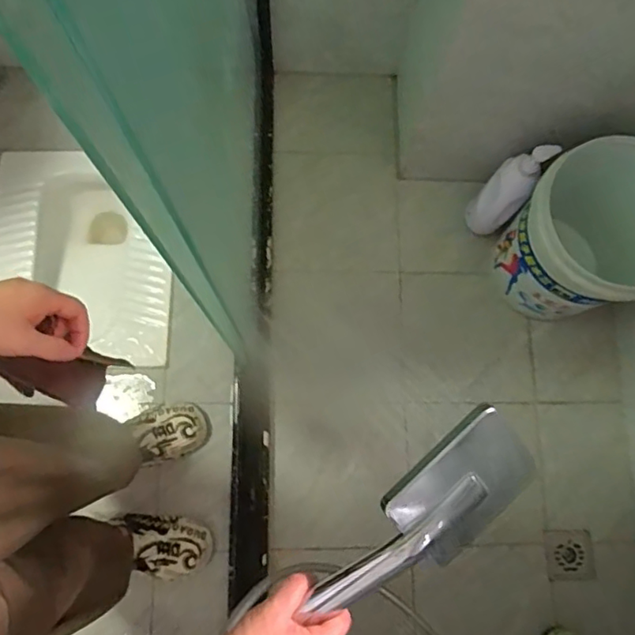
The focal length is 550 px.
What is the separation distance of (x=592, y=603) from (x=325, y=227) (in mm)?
846

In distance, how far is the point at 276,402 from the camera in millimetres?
1072

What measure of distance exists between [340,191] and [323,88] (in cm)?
23.1

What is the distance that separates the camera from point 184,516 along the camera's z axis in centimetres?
104.0

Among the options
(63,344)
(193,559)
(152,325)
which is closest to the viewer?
(63,344)

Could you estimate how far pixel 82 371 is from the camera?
572 mm

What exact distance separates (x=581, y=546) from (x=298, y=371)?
61.8 centimetres

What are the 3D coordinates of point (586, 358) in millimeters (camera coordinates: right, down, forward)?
(551, 83, 1128)

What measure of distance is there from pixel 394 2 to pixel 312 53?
19.7 centimetres

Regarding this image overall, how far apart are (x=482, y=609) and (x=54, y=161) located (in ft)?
4.065

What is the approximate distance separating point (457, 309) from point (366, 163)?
372mm

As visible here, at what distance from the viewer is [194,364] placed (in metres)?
1.125

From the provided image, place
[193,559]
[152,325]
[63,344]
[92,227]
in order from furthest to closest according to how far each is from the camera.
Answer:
[92,227], [152,325], [193,559], [63,344]

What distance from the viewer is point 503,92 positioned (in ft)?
3.144

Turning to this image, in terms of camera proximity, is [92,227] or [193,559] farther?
[92,227]

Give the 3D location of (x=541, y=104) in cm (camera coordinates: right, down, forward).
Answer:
(39.5, -37.6, 97.2)

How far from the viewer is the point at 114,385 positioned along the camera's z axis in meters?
1.091

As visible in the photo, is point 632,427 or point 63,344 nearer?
point 63,344

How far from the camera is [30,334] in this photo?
42.0cm

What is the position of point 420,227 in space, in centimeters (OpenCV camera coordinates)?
(21.8, -19.1, 116.4)

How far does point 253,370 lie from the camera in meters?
1.077

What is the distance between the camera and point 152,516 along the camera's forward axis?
3.384ft
